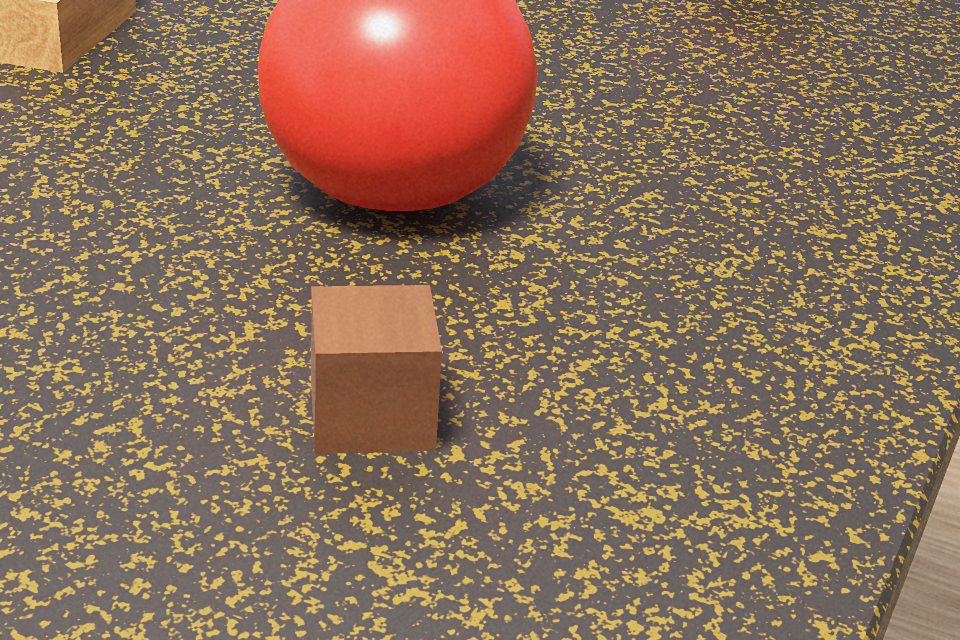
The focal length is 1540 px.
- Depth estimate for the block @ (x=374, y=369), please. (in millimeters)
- Its depth is about 360 mm.
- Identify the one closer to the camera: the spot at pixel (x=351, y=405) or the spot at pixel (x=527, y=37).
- It looks like the spot at pixel (x=351, y=405) is nearer.
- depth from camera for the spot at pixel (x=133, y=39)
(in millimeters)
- 572 mm.
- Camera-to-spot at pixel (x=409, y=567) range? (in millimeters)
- About 340 mm from the camera.
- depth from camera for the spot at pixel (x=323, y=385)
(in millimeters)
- Depth: 360 mm.
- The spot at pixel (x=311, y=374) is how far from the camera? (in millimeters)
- About 391 mm from the camera.
